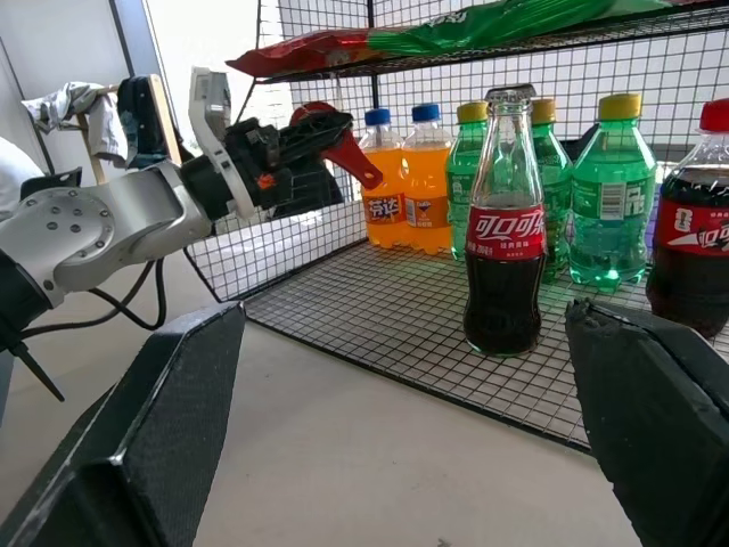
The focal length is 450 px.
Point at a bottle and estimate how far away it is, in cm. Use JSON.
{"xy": [613, 173], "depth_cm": 34.5}
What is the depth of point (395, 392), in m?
0.303
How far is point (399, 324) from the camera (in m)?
0.383
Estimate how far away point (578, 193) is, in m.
0.369
